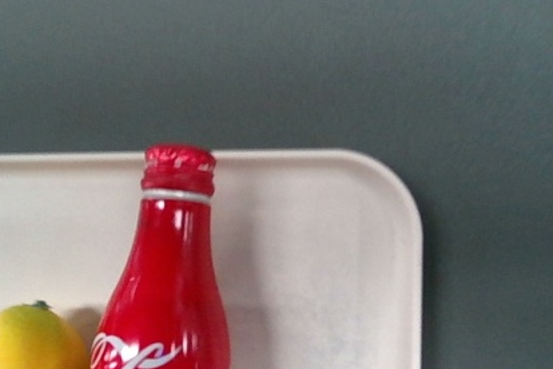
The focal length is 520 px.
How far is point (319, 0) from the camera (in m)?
0.239
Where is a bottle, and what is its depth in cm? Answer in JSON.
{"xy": [156, 348], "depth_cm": 17.1}
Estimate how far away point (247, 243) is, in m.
0.232
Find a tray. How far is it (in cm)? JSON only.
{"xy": [326, 281], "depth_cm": 22.3}
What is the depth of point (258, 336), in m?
0.226
